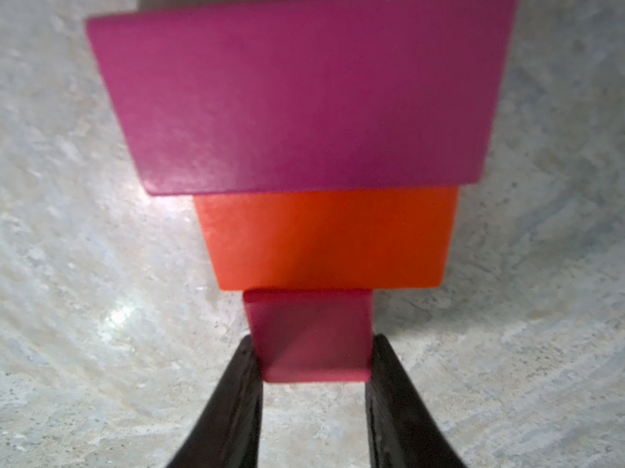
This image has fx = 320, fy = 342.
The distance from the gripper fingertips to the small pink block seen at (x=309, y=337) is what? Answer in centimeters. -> Distance from the claw tips to the small pink block seen at (x=309, y=337) is estimated at 2.1 cm.
